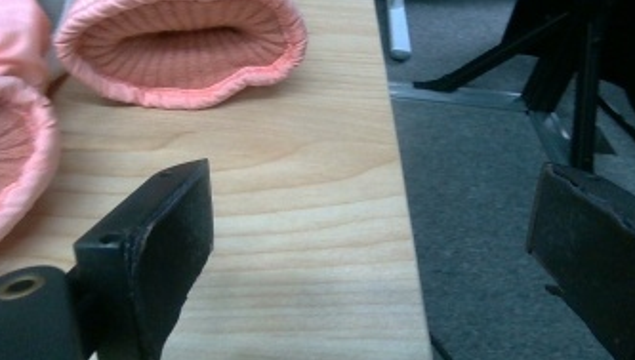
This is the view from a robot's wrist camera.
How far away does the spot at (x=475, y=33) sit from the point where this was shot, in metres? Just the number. 1.560
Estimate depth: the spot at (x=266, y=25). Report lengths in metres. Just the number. 0.174
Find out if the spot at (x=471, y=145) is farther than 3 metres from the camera No
